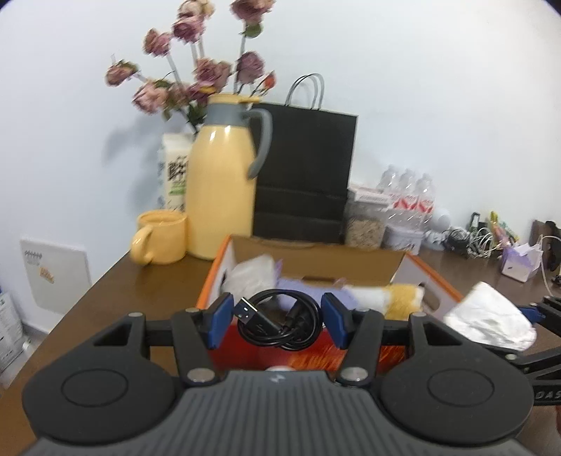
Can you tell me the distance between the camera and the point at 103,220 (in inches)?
28.20

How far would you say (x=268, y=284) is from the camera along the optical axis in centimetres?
33.3

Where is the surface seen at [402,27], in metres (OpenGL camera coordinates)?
(0.393, 0.656, -0.563)

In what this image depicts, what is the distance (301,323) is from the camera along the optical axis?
0.468ft

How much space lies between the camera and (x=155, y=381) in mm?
52

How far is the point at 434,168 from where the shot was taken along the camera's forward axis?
2.355ft

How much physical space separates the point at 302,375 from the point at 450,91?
95.4 centimetres

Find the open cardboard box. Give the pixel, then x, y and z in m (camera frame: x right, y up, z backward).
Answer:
(350, 255), at (0.127, -0.038, -0.447)

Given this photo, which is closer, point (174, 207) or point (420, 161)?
point (174, 207)

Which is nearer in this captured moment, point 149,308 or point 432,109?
point 149,308

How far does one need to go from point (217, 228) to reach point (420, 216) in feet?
1.933

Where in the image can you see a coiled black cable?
(278, 324)

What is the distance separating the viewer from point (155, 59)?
1.889ft

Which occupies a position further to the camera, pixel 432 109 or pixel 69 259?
pixel 69 259

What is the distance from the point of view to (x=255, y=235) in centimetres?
63.4

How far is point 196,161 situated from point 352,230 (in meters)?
0.403

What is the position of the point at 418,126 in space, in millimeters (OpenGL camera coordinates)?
(430, 333, -674)

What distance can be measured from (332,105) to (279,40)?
244mm

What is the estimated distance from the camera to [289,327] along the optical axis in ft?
0.465
